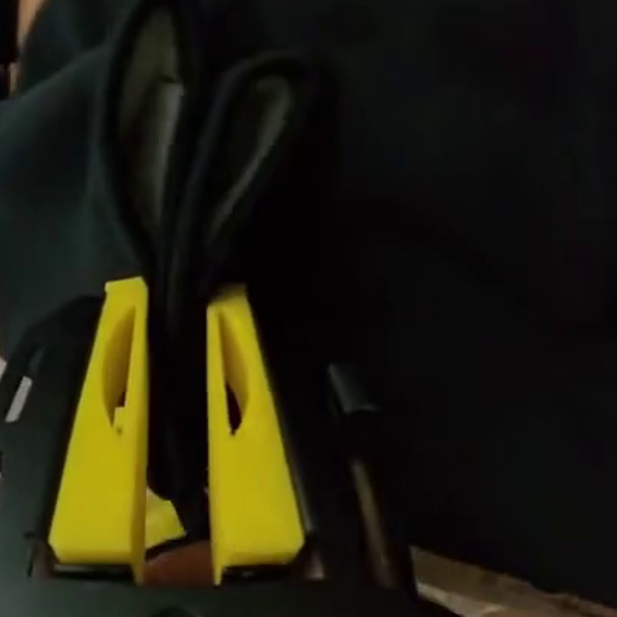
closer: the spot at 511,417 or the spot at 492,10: spot at 492,10
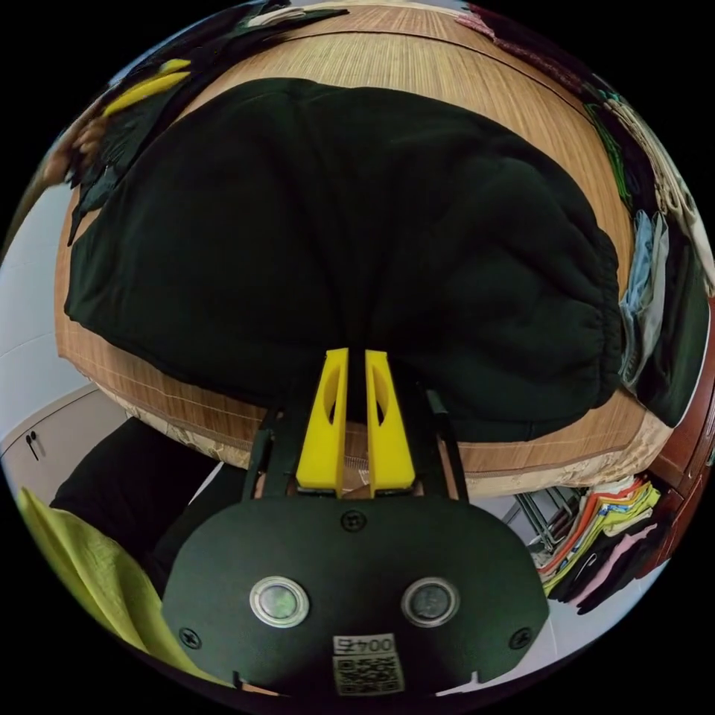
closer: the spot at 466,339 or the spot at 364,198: spot at 364,198
